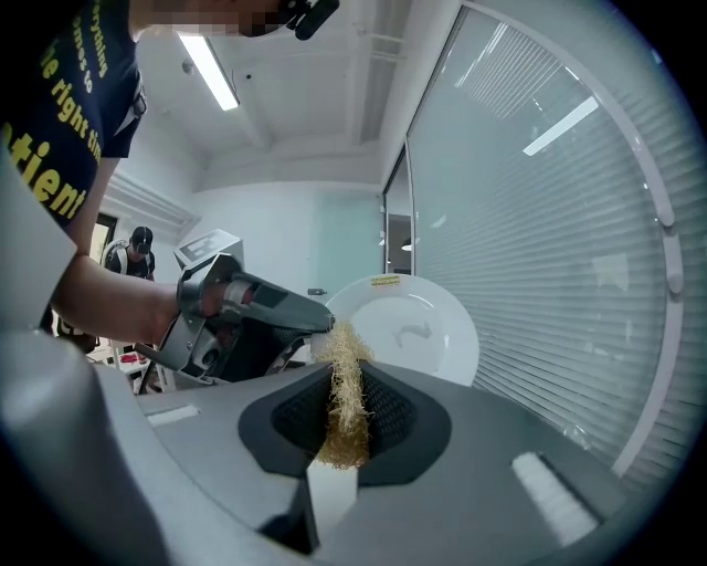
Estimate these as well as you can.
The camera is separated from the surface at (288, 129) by 2.0 m.
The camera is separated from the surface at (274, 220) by 2.0 m.
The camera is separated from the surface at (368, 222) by 2.1 m.
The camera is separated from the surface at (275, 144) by 2.2 m.
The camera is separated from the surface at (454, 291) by 0.7 m.
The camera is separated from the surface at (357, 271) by 2.0 m.
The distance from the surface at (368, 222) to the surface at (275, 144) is 2.1 m.
